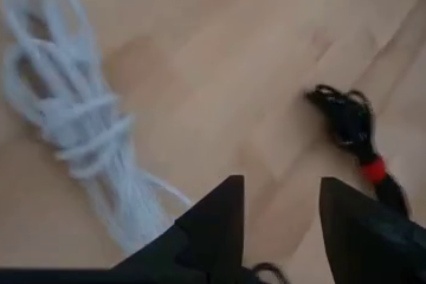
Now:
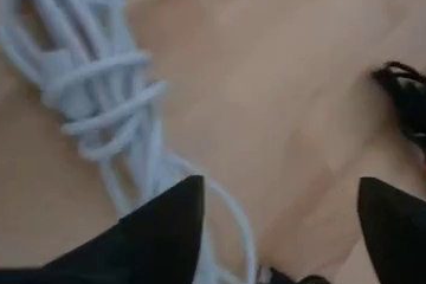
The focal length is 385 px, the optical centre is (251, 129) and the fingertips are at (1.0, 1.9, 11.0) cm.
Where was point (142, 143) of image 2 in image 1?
[120, 163]
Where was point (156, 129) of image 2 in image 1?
[129, 151]
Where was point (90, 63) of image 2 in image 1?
[76, 105]
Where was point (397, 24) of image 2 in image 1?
[323, 52]
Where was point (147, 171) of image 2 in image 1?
[124, 184]
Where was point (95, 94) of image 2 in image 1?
[81, 128]
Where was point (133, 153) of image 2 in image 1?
[111, 171]
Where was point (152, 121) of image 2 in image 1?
[125, 145]
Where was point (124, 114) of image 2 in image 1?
[104, 141]
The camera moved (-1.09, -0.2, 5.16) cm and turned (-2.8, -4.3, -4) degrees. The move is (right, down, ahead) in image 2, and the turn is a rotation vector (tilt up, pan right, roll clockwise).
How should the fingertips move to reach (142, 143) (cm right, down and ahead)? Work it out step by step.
In image 1: (120, 163)
Lens distortion: small
With the camera's turn undone = (120, 163) rotated by (2.8, 4.3, 4) degrees = (150, 136)
Disparity in x = 150 - 142 = 8 px, too small to triangulate
Estimated depth ≈ 14.7 cm
Right of the camera = (x - centre x) × depth / focal length = (142 - 251) × 14.7 / 385 = -4.2 cm
Down from the camera = (y - centre y) × depth / focal length = (143 - 129) × 14.7 / 385 = 0.5 cm
From the fingertips = (right, down, depth) - fingertips = (-4.2, 0.5, 14.7) - (1.0, 1.9, 11.0) = (-5.2, -1.4, 3.7) cm
If I closed now, would that point be between the fingertips? no
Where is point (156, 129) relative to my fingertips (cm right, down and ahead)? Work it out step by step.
In image 1: (129, 151)
Lens distortion: small
With the camera's turn undone = (129, 151) rotated by (2.8, 4.3, 4) degrees = (160, 125)
Disparity in x = 160 - 156 = 4 px, too small to triangulate
Estimated depth ≈ 14.8 cm
Right of the camera = (x - centre x) × depth / focal length = (156 - 251) × 14.8 / 385 = -3.7 cm
Down from the camera = (y - centre y) × depth / focal length = (129 - 129) × 14.8 / 385 = 0.0 cm
From the fingertips = (right, down, depth) - fingertips = (-3.7, 0.0, 14.8) - (1.0, 1.9, 11.0) = (-4.7, -1.9, 3.8) cm
If I closed now, would that point be between the fingertips? no
